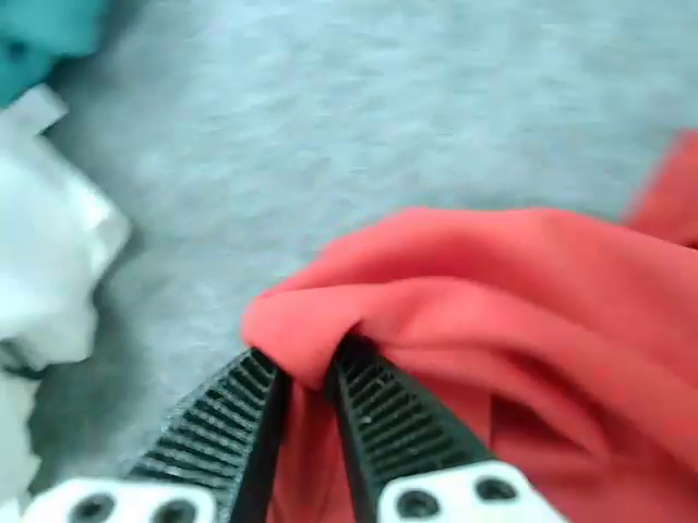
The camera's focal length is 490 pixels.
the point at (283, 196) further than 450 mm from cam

no

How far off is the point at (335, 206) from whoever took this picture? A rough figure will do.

The distance between the lens and the point at (335, 206) is 180 mm.

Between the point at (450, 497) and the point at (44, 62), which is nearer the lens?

For the point at (44, 62) versus the point at (450, 497), closer to the camera is the point at (450, 497).

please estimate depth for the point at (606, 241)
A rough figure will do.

The point at (606, 241) sits 133 mm from the camera.

